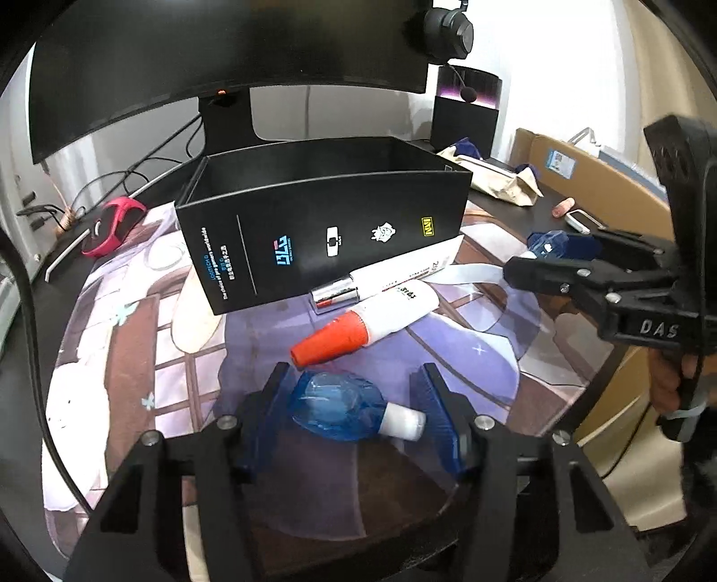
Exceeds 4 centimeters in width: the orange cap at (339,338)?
nope
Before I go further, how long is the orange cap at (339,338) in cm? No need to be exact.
4 centimeters
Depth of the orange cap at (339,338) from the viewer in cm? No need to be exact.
12 centimeters
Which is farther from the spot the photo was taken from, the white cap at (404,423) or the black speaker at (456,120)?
the black speaker
